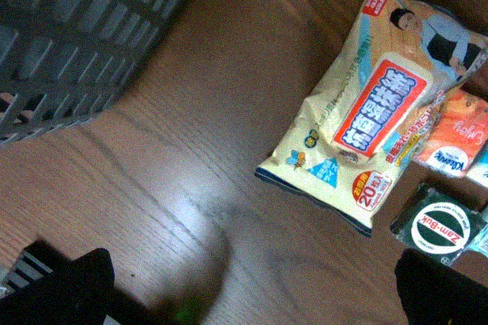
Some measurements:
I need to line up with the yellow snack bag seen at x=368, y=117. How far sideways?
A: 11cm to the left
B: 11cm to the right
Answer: B: 11cm to the right
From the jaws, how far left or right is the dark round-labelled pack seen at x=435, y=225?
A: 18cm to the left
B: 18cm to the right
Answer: B: 18cm to the right
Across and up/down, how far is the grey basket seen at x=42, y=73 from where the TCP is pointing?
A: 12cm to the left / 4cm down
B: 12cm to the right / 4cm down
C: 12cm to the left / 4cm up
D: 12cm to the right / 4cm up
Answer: C: 12cm to the left / 4cm up
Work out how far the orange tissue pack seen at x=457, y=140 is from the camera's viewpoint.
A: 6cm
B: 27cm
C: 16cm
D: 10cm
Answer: B: 27cm
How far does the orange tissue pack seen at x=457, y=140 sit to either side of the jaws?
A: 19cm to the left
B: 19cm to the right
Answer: B: 19cm to the right
